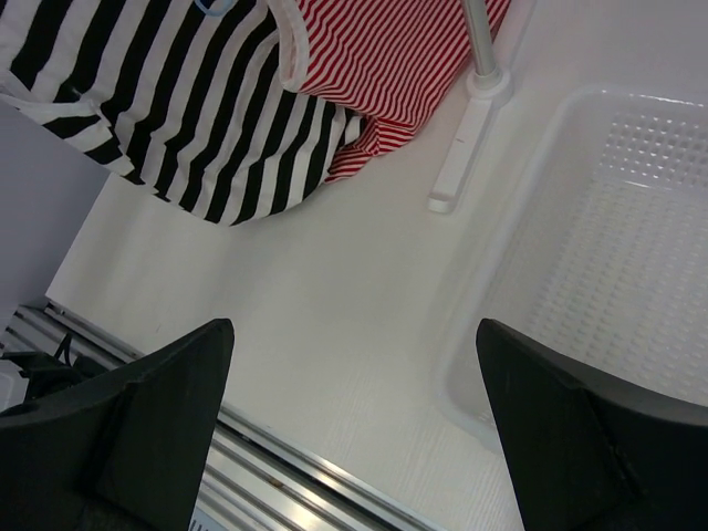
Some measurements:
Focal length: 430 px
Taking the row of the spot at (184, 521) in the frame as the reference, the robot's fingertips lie above it.
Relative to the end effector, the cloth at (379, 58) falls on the right.
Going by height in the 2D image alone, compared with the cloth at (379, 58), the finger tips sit lower.
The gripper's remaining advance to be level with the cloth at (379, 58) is 41.3 centimetres.
